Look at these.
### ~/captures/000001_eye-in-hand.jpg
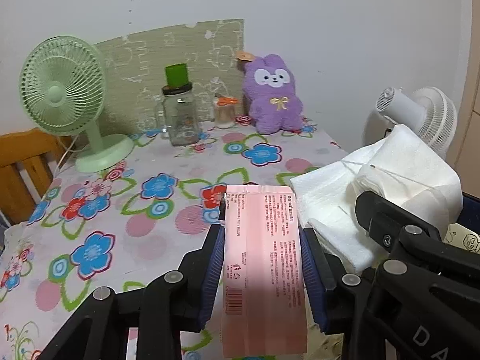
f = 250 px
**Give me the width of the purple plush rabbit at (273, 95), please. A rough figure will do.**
Close to 5 inches.

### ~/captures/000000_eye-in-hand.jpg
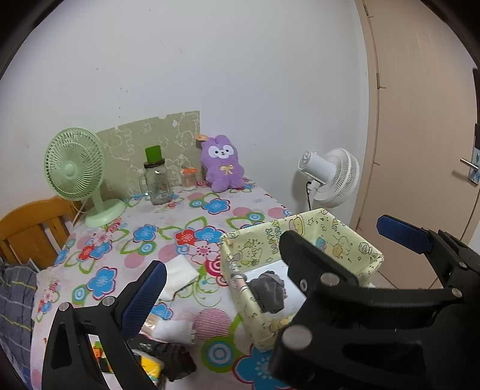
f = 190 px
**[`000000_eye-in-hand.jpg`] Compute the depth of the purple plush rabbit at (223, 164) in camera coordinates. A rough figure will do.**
I'd estimate 24 inches.

